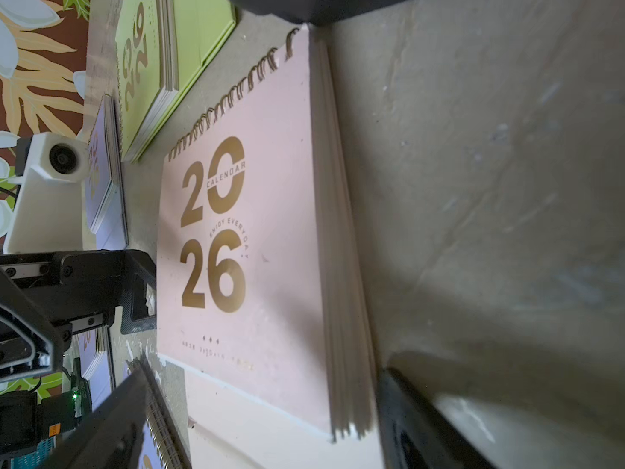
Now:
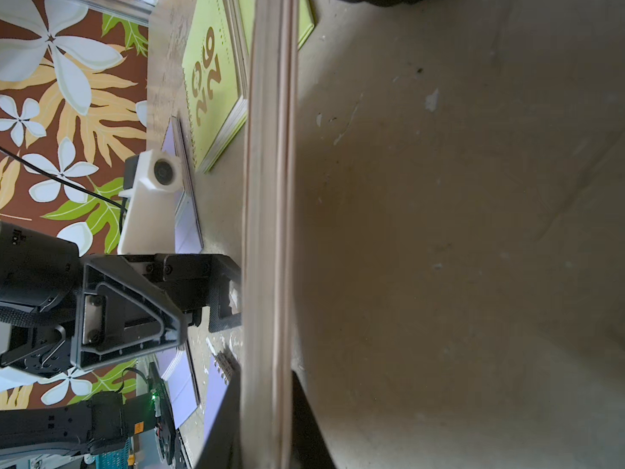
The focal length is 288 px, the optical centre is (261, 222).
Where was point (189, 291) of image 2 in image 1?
[96, 292]
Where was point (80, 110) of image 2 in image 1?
[3, 71]
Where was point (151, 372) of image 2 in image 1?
[75, 369]
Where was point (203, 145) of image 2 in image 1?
[129, 132]
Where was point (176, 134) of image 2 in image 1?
[107, 114]
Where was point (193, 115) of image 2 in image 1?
[123, 97]
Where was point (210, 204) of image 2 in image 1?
[137, 198]
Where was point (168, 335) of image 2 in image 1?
[42, 360]
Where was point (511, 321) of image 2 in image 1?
[379, 372]
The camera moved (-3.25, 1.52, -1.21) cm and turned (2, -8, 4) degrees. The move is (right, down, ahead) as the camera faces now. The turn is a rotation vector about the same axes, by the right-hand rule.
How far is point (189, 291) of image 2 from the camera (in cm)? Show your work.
Same point in image 1: (96, 292)
Lens distortion: small
Corrected for the turn = (96, 292) rotated by (-2, 8, -4) degrees = (150, 307)
Disparity in x = 150 - 189 = -39 px
Pixels from centre = 150 - 261 = -111 px
Depth = (focal length * move right - pixels from centre * move ahead) / disparity = (288 * (-3.25) - (-111) * (-1.21)) / (-39) = (-936 - 134.31) / (-39) = -1070.31 / (-39) = 27.4 cm
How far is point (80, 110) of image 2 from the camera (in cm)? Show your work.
Same point in image 1: (3, 71)
Lens distortion: small, but non-square pixels can throw off triangulation
Depth by eye ~ 68.2 cm
